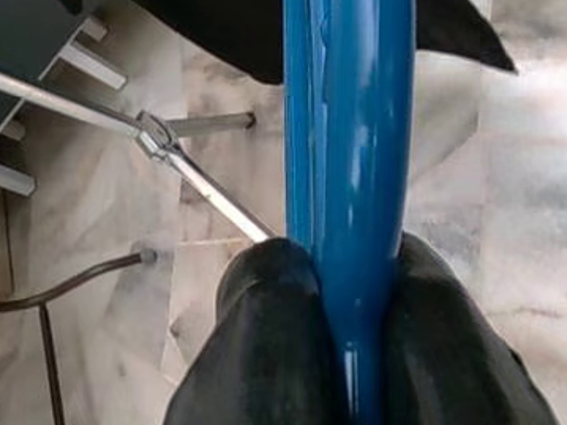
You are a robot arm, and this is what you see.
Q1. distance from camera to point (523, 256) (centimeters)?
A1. The depth is 80.0 centimeters.

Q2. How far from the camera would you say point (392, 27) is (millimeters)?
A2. I'd estimate 69 millimeters.

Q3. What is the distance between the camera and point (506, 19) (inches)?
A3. Around 37.2 inches.

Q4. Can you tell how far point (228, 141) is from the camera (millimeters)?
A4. 1266 millimeters from the camera.

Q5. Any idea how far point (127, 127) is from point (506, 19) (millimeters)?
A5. It's about 572 millimeters.

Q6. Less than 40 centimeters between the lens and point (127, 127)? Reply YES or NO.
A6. NO.

